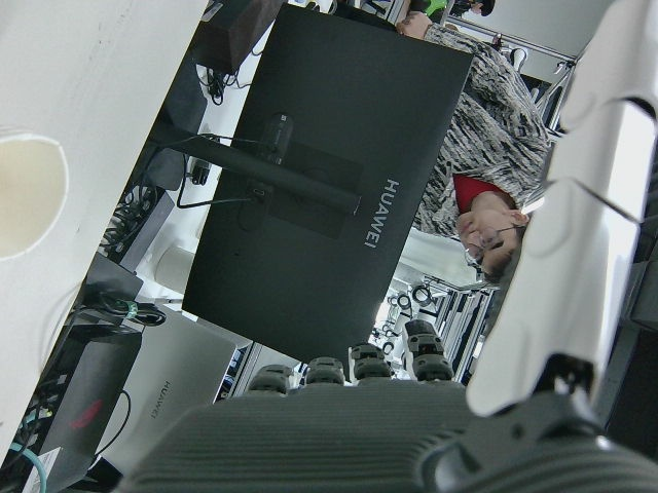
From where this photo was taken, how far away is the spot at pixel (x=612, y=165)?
About 7.9 centimeters

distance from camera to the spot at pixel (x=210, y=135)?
About 85.9 centimeters

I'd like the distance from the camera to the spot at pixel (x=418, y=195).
About 71.3 centimeters

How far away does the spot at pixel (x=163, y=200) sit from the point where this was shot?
About 78.3 centimeters

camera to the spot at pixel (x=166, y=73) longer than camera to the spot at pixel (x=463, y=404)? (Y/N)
Y

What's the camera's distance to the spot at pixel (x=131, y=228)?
About 73.3 centimeters

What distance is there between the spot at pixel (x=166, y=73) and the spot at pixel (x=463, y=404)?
About 57.7 centimeters

